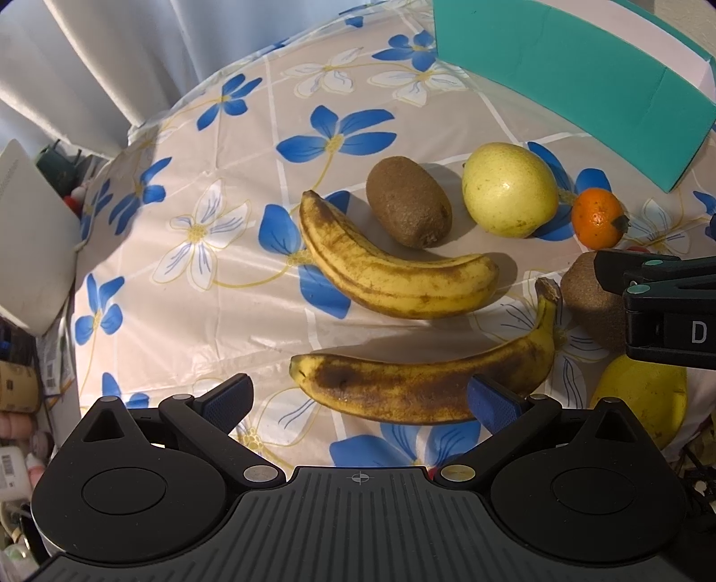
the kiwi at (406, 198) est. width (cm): 4.5
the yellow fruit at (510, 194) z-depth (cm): 17.2
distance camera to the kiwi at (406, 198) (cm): 19.5
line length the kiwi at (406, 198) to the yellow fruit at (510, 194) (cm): 6.3
